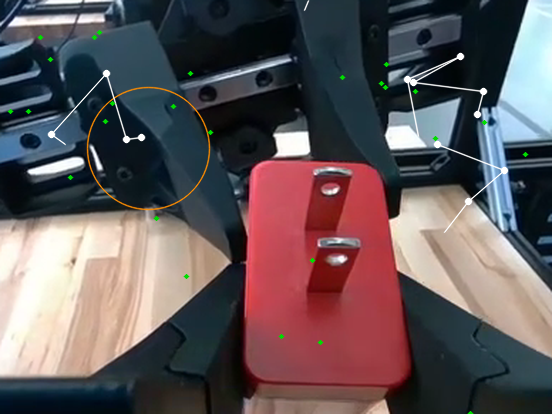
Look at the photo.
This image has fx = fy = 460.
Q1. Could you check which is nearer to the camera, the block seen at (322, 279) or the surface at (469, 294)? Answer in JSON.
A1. {"estimate": "block seen at (322, 279)"}

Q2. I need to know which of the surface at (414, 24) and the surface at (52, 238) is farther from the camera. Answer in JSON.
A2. {"estimate": "surface at (52, 238)"}

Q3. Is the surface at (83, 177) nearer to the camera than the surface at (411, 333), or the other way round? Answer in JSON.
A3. {"estimate": "surface at (411, 333)"}

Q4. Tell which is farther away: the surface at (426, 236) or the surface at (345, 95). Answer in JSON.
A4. {"estimate": "surface at (426, 236)"}

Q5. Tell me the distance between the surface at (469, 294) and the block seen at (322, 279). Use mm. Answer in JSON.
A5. {"estimate_mm": 432}

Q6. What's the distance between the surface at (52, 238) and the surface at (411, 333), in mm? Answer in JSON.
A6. {"estimate_mm": 536}

